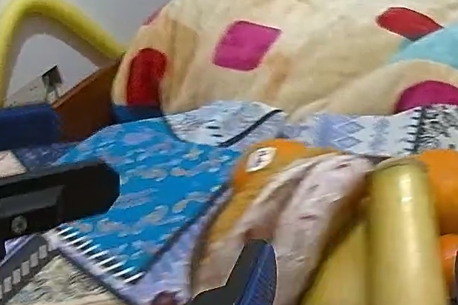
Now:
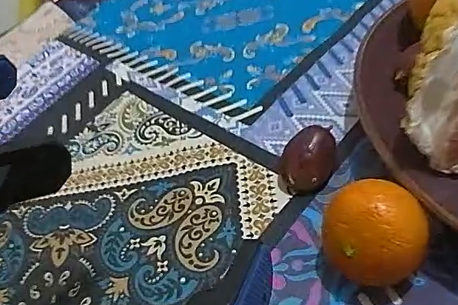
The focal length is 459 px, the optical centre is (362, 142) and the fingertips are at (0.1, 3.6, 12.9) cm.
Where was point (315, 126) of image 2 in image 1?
[166, 291]
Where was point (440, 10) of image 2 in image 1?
[219, 225]
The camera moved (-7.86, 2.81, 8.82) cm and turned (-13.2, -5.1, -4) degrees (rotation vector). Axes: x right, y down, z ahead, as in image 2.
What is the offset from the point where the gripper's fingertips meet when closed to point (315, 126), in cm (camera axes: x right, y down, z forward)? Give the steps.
Match in image 1: (166, 291)
Lens distortion: too large to triangulate
Depth ~ 17.5 cm
Right of the camera = (x - centre x) * depth / focal length = (315 - 362) * 17.5 / 459 = -1.8 cm
Down from the camera = (y - centre y) * depth / focal length = (126 - 142) * 17.5 / 459 = -0.6 cm
From the fingertips = (right, down, depth) - fingertips = (-1.8, -0.6, 17.5) - (0.1, 3.6, 12.9) = (-1.9, -4.2, 4.6) cm
Would closing now pinch that exact spot? no
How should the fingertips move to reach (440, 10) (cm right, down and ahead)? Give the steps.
Match in image 1: (219, 225)
Lens distortion: too large to triangulate
Depth ~ 13.9 cm
Right of the camera ~ 2.5 cm
Down from the camera ~ -4.1 cm
From the fingertips = (right, down, depth) - fingertips = (2.5, -4.1, 13.9) - (0.1, 3.6, 12.9) = (2.4, -7.7, 1.0) cm
Would closing now pinch that exact spot? no
